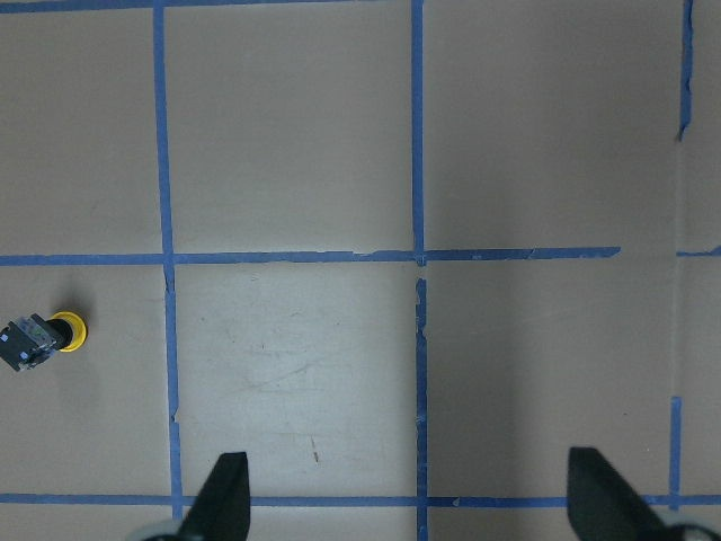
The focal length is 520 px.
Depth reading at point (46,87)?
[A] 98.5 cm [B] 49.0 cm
B

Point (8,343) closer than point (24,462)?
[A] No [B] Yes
B

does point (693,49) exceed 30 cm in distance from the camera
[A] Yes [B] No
A

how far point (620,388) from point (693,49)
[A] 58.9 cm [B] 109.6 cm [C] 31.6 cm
C

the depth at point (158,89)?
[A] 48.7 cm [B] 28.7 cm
A

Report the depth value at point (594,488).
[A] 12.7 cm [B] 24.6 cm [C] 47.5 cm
A

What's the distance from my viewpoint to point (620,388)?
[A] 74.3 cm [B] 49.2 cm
B

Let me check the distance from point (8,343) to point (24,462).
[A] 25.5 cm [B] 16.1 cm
B

